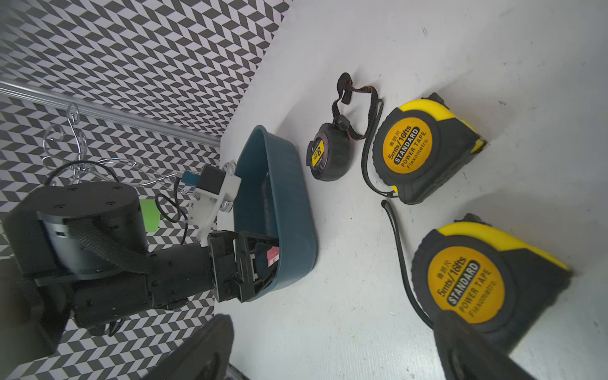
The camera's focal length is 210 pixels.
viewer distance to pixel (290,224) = 26.7 cm
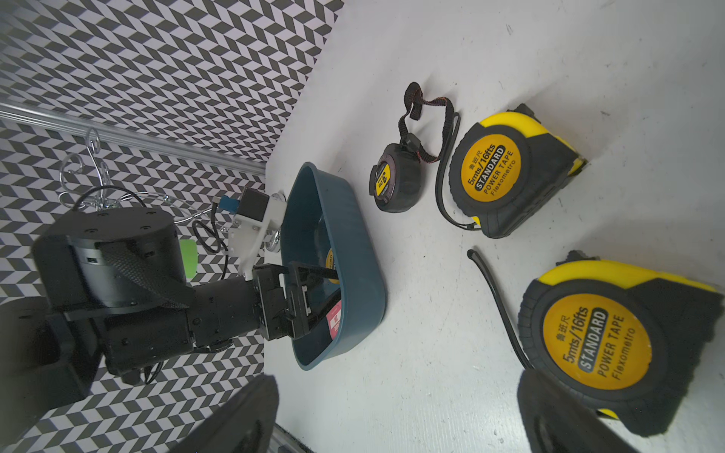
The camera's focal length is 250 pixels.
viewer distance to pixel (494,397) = 18.5 cm
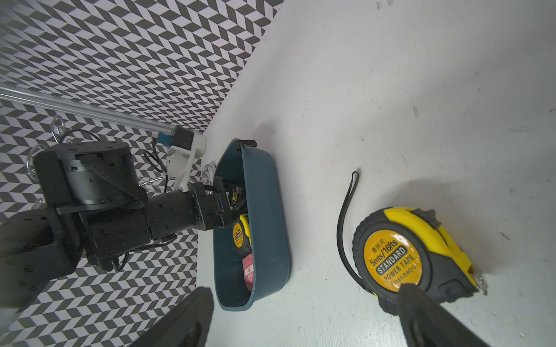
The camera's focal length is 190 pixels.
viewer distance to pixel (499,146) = 12.6 cm
